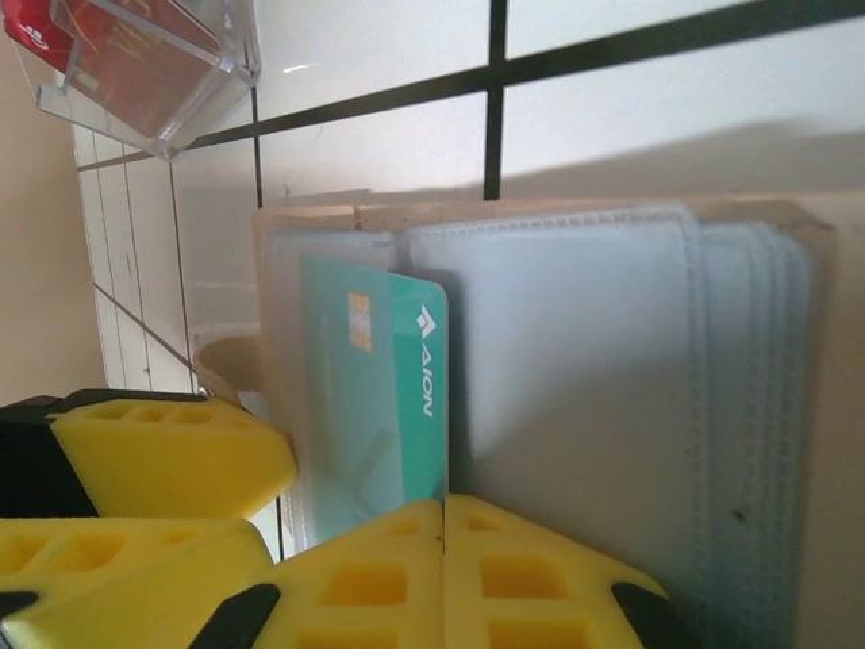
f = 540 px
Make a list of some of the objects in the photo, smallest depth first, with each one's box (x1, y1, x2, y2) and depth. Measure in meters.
1. teal bank card: [300, 256, 447, 542]; 0.099 m
2. clear plastic container: [35, 0, 261, 158]; 0.167 m
3. red packet: [55, 0, 219, 138]; 0.170 m

